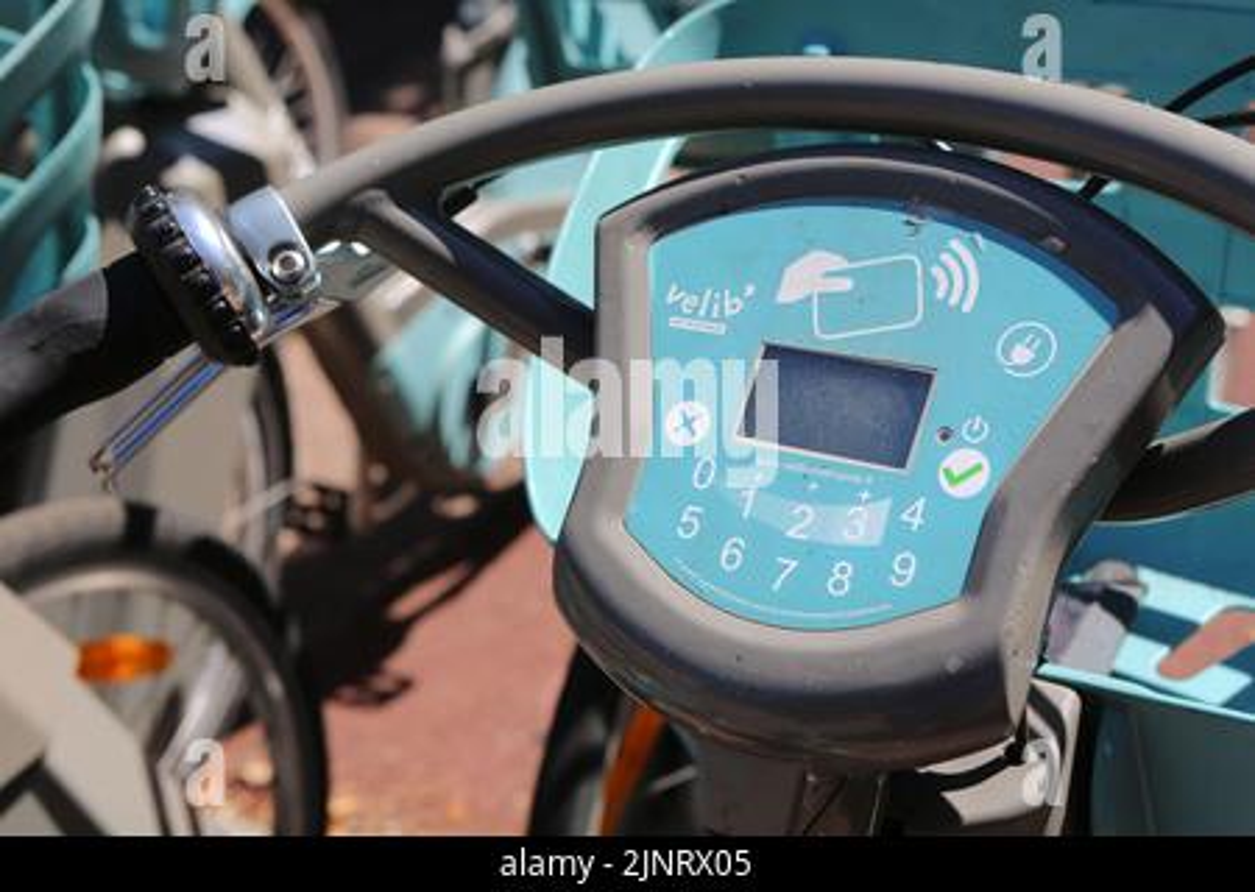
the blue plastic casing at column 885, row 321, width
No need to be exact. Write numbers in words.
Eighteen centimetres
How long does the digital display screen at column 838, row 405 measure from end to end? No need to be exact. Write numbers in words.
Six centimetres
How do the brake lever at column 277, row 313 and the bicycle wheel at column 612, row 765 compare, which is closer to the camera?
The brake lever
